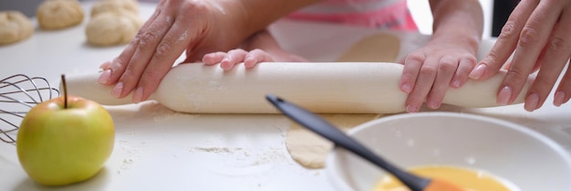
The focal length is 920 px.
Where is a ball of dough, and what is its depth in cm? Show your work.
Pixel: (112, 28)
Endpoints: (86, 34), (141, 22)
Size in the image = √((141 - 86)² + (34 - 22)²) = 56 px
Physical size ≈ 6.4 cm
Distance = focal length × physical size / size in the image = 920 × 6.4 / 56 = 105.1 cm
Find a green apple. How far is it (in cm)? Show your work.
Pixel: (65, 141)
Endpoints: (19, 160), (112, 120)
Size in the image = √((112 - 19)² + (160 - 120)²) = 101 px
Physical size ≈ 7.6 cm
Distance = focal length × physical size / size in the image = 920 × 7.6 / 101 = 69.2 cm
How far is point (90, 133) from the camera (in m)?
0.690
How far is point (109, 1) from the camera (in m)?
1.125
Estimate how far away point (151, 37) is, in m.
0.843
